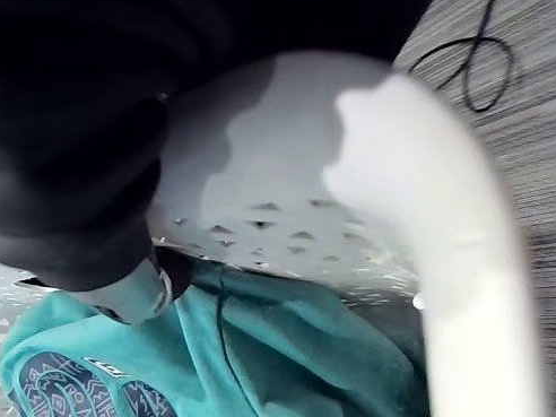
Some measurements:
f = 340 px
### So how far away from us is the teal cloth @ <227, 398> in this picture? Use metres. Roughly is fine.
Around 0.12 metres.

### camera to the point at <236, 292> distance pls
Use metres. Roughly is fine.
About 0.12 metres from the camera.

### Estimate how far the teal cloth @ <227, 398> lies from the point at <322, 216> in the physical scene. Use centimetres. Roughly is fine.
My estimate is 8 centimetres.

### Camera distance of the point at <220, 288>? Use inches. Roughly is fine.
Somewhere near 5 inches.

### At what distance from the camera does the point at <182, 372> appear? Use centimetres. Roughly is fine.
Its depth is about 13 centimetres.

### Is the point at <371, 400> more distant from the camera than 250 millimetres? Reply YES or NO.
NO.

